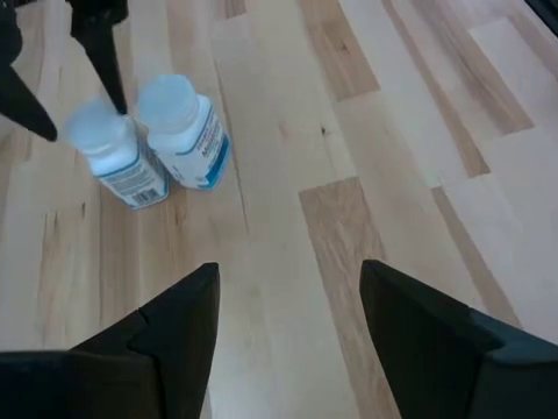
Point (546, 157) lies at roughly 0.269m from the camera.
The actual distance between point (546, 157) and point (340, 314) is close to 0.179m.
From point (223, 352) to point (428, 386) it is 0.191m.
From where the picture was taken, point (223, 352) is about 0.243m away.
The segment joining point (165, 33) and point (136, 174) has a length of 0.212m.
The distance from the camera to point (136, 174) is 0.269m.
